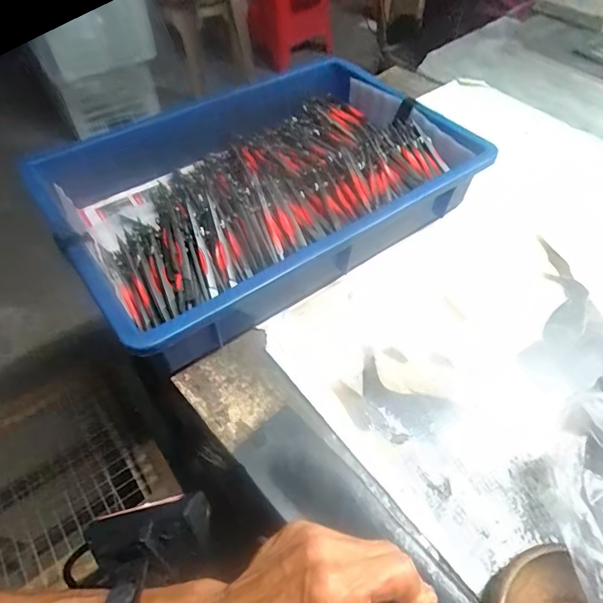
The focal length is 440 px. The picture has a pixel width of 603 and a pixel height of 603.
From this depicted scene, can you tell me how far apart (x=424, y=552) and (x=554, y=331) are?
25.1 centimetres

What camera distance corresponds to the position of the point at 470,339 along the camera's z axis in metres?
0.42

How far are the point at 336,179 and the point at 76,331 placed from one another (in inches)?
37.36

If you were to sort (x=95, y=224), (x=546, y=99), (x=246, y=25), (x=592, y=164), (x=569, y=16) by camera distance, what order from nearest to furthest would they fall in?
(x=95, y=224), (x=592, y=164), (x=546, y=99), (x=569, y=16), (x=246, y=25)

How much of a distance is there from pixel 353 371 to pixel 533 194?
33.0cm

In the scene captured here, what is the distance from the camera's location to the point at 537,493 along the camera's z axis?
0.34 meters

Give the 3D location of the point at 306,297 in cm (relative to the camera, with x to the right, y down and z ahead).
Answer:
(0.5, -0.4, 44.7)

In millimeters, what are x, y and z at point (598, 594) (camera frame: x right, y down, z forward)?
(178, 176, 266)

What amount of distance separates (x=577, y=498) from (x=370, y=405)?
6.19 inches

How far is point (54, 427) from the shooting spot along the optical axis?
0.53 m

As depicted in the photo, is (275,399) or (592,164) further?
(592,164)

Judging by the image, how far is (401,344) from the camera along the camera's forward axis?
0.42 m

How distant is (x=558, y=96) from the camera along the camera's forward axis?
2.246 feet

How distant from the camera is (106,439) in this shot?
1.752ft

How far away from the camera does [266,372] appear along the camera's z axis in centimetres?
40.1

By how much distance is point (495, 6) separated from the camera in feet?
3.30

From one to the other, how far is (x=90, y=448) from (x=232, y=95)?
476 mm

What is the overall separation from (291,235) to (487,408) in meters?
0.23

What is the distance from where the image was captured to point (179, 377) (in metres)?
0.39

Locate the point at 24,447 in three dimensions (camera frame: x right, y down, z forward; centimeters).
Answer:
(-32.8, 17.3, 52.5)

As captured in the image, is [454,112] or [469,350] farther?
[454,112]

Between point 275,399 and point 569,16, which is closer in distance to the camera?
point 275,399

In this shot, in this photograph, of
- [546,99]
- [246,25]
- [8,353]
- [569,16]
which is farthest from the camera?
[246,25]
